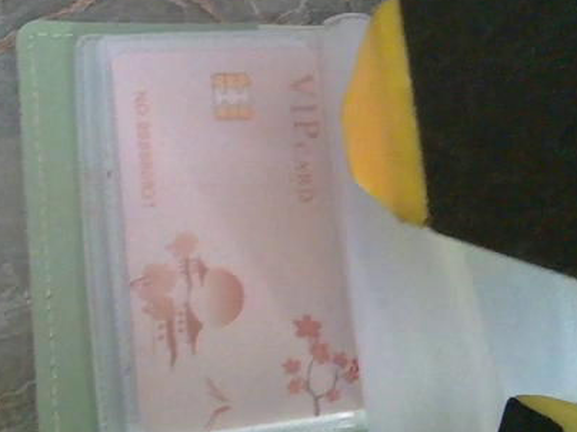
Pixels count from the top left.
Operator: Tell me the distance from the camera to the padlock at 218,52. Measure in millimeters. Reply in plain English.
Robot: No padlock in view, so I can't say.
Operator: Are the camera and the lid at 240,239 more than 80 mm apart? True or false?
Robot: I can't see the lid here.
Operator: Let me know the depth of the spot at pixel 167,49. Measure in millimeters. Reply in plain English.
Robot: In camera coordinates, the spot at pixel 167,49 has a depth of 128 mm.
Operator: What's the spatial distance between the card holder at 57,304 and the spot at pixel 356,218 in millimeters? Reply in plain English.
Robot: Measured point to point, the card holder at 57,304 and the spot at pixel 356,218 are 70 mm apart.
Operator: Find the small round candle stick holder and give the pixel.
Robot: There isn't a small round candle stick holder in this view.
